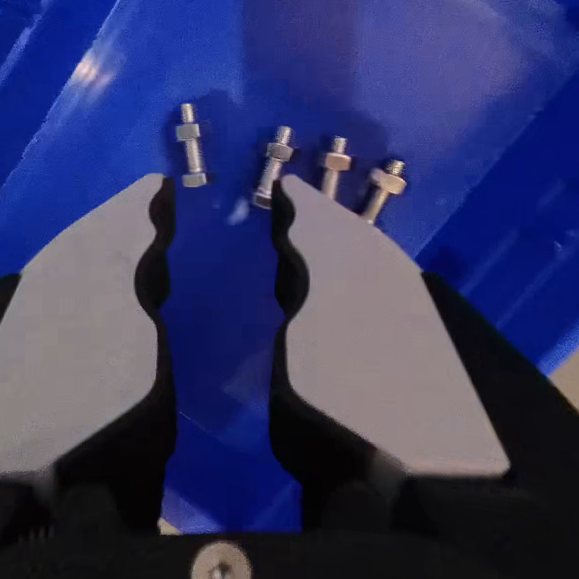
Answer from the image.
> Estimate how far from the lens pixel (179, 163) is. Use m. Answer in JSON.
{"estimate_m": 0.242}
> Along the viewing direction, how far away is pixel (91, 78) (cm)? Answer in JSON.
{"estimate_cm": 22.6}
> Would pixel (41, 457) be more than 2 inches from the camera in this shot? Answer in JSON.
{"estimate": true}
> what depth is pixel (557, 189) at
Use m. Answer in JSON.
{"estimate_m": 0.199}
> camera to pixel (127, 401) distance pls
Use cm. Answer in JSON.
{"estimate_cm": 7.3}
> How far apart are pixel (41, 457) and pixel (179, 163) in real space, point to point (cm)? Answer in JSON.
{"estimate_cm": 19.6}
